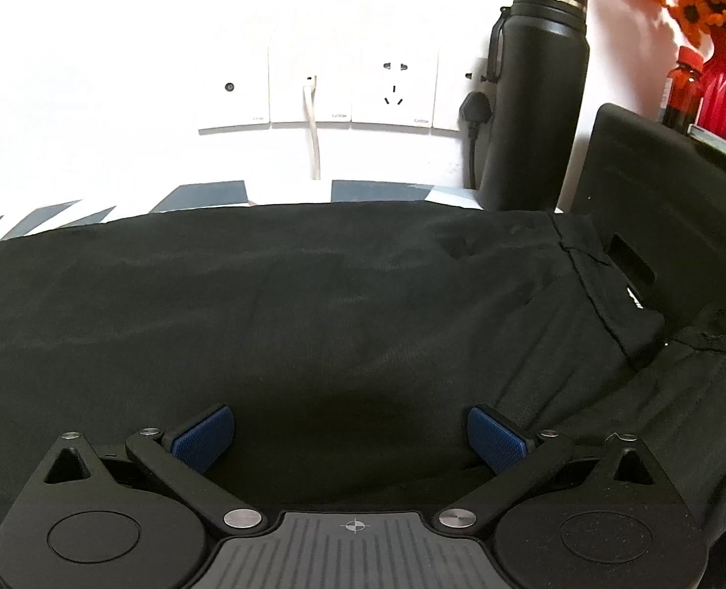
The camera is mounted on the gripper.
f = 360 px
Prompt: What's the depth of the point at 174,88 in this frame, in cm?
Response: Estimated at 32.8 cm.

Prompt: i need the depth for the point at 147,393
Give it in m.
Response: Approximately 0.148 m.

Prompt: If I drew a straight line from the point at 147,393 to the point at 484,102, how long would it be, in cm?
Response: My estimate is 39.1 cm.

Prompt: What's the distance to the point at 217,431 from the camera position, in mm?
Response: 113 mm from the camera.

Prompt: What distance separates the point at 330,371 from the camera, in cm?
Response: Close to 16.6 cm.

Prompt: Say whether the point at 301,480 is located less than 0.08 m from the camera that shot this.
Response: No

